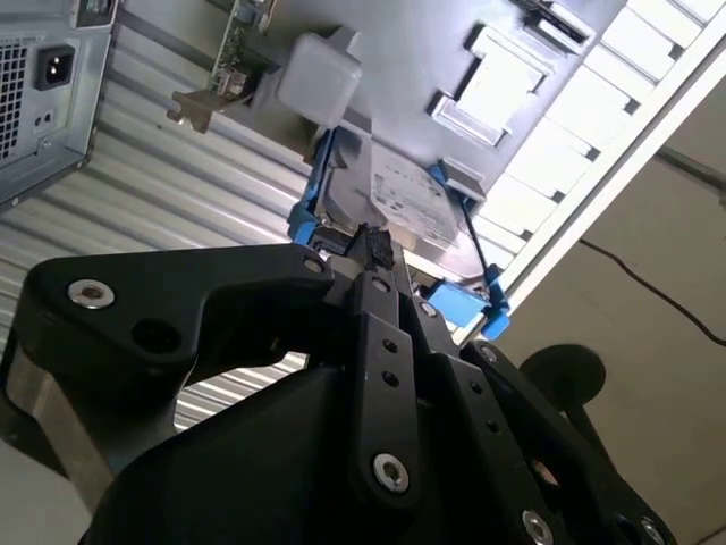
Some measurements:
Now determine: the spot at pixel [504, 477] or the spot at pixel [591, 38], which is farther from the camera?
The spot at pixel [591, 38]
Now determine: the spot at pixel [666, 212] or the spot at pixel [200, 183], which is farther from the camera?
The spot at pixel [666, 212]
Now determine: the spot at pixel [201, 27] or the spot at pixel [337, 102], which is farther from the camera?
The spot at pixel [201, 27]
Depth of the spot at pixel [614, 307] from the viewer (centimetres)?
147.4 centimeters
